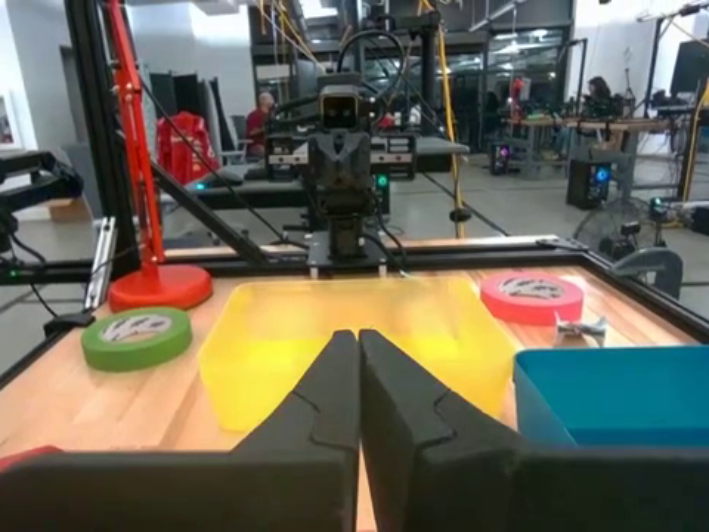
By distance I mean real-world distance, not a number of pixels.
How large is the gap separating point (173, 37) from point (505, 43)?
12.373ft

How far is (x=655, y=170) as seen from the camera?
531.3cm

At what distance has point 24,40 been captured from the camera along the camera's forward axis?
4.77 metres

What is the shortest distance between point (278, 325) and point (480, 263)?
0.38m

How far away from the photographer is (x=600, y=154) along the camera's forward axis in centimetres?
512.2

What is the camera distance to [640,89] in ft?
17.41

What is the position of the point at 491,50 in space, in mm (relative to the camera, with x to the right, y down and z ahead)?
(1574, -2500, 5727)

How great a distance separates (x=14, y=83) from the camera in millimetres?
4734

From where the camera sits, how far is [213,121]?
494.8 cm

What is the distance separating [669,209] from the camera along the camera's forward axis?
4.29 m

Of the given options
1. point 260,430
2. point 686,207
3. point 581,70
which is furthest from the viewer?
point 581,70

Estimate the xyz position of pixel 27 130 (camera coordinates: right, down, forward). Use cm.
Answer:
(-356.3, -147.6, 489.9)

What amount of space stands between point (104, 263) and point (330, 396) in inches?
28.14

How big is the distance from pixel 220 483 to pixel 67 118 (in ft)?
21.74

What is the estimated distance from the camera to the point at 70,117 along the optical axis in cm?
547.8

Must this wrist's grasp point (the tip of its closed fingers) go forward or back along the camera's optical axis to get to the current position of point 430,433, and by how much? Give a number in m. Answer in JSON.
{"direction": "back", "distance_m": 0.046}

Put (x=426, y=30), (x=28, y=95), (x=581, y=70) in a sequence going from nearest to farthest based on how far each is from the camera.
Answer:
(x=426, y=30) → (x=28, y=95) → (x=581, y=70)

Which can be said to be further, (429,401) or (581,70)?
(581,70)

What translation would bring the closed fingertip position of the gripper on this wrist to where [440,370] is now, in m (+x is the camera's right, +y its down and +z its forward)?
(0.065, 0.061, 0.265)

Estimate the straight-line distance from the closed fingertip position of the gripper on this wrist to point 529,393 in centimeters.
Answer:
26.1

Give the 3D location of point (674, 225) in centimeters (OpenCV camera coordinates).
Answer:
(270.5, -34.5, 430.2)

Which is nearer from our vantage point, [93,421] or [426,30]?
[93,421]

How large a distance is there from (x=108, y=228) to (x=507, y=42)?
5957 mm

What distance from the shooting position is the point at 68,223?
4.64 m

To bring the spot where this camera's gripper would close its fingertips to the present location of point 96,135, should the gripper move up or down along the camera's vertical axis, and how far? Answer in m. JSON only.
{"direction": "up", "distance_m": 0.214}

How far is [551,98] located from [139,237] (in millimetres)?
5989

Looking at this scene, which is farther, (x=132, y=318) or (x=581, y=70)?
(x=581, y=70)
